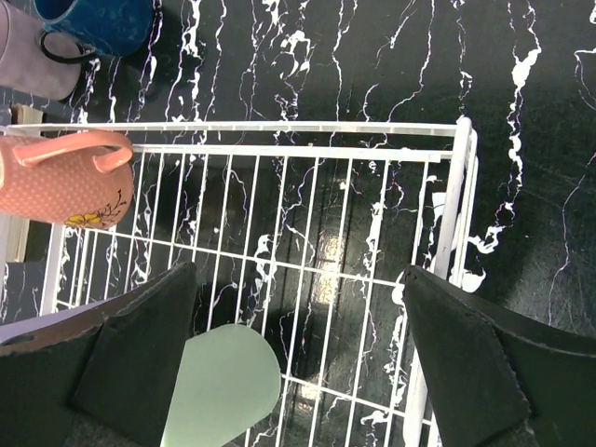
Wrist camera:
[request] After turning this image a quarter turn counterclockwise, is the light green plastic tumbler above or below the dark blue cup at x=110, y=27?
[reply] above
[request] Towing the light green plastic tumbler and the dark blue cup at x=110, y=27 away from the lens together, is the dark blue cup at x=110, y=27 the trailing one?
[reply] no
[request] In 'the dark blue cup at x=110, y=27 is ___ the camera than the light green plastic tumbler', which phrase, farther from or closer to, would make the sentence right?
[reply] farther from
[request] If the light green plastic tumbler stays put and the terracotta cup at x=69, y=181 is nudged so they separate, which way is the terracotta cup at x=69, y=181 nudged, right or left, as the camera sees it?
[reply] left
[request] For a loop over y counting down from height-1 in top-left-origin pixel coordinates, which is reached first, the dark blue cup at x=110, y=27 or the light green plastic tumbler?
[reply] the light green plastic tumbler
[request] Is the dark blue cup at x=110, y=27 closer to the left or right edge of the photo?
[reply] left
